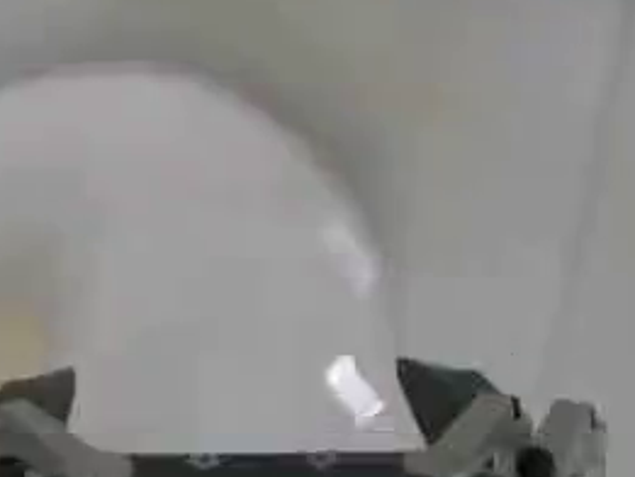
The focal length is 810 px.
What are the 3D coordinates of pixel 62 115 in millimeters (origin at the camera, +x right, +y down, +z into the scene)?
(-125, -60, 380)

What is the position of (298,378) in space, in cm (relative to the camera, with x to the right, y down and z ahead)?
(-1.3, 8.1, 47.7)

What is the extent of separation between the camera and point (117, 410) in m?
0.423

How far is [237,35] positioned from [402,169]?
0.140 metres

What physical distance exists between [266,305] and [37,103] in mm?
173

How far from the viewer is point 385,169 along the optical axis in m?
0.516

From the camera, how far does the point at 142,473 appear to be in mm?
135

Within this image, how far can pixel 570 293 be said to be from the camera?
23.89 inches

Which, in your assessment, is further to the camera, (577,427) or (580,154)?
(580,154)

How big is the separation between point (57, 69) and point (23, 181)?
0.063 m

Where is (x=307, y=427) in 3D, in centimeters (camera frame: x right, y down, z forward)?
(-0.8, 10.9, 48.1)

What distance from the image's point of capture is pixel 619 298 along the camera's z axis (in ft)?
1.915

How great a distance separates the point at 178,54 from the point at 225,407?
7.81 inches

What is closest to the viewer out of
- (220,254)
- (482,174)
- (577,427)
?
(577,427)

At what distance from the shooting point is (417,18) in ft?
1.711

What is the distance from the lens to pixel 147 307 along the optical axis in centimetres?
42.7

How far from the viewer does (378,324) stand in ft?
1.619

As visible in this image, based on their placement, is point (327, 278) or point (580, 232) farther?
point (580, 232)

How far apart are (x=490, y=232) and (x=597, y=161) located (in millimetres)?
110

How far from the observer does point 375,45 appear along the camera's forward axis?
1.659 ft

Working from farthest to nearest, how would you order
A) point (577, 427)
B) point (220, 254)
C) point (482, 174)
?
point (482, 174) > point (220, 254) > point (577, 427)

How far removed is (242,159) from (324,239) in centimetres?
7.0
